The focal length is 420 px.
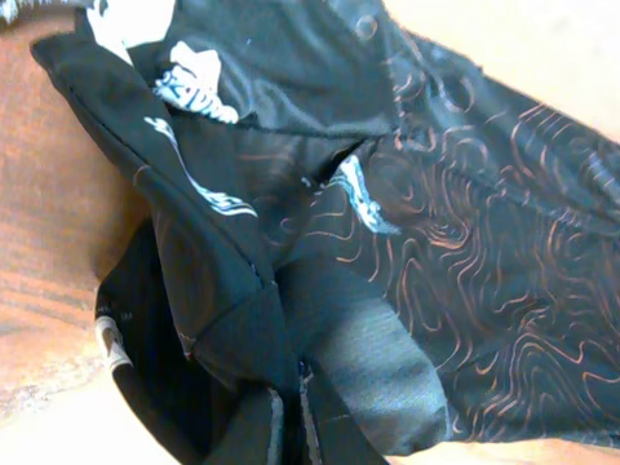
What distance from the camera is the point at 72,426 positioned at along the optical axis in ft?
0.639

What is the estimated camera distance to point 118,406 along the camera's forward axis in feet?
0.678

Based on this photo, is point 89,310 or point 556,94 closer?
point 89,310

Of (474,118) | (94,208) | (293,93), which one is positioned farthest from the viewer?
(474,118)

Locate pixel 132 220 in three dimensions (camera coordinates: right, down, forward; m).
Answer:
(-0.098, -0.007, 0.226)

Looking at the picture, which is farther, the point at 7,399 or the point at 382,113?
the point at 382,113

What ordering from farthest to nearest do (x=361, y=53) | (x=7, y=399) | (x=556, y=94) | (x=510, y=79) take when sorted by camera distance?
(x=556, y=94) > (x=510, y=79) > (x=361, y=53) > (x=7, y=399)

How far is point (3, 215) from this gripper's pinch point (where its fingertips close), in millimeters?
179

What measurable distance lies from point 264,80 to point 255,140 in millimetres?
44

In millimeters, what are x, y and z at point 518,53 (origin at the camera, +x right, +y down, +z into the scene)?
(233, -201, 478)

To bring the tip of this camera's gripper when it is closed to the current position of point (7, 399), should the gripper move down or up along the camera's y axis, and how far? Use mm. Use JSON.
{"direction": "down", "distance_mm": 42}

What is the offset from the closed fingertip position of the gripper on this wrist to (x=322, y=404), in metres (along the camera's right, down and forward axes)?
(0.007, -0.005, -0.025)

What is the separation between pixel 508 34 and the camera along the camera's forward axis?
1.553 ft

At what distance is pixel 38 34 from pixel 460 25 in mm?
378

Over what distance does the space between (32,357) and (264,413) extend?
0.584 feet

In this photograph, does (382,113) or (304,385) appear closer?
(304,385)

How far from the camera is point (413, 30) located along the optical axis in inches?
15.19

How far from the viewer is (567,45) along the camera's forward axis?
1.790 ft

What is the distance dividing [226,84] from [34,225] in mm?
139

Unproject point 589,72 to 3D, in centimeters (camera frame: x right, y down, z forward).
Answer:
(36.9, -21.1, 56.6)

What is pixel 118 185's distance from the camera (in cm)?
22.5

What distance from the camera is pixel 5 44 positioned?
20.6cm

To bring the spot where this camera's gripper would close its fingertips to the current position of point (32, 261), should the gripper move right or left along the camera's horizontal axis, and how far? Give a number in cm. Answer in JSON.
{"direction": "left", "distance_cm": 13.0}

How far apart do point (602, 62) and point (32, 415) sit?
0.744m

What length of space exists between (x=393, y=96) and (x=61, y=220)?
263mm

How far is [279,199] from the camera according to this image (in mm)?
273

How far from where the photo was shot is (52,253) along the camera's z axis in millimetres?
203
